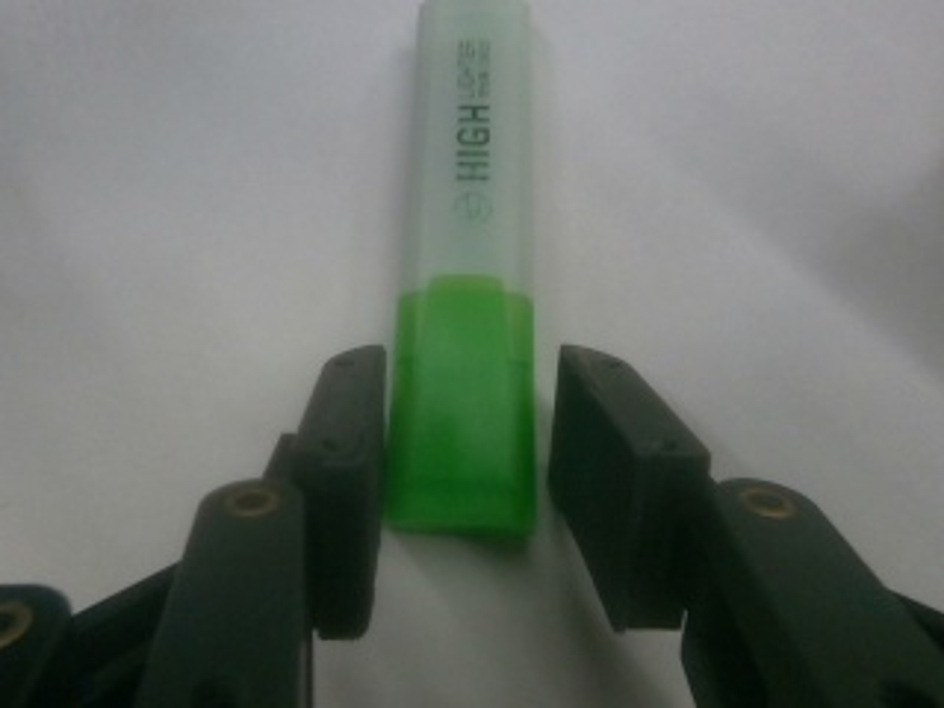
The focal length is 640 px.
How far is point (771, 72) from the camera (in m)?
0.149
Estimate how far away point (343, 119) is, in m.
0.149
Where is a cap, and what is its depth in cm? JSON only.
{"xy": [467, 429], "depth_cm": 8.9}
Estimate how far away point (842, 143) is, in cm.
13.9
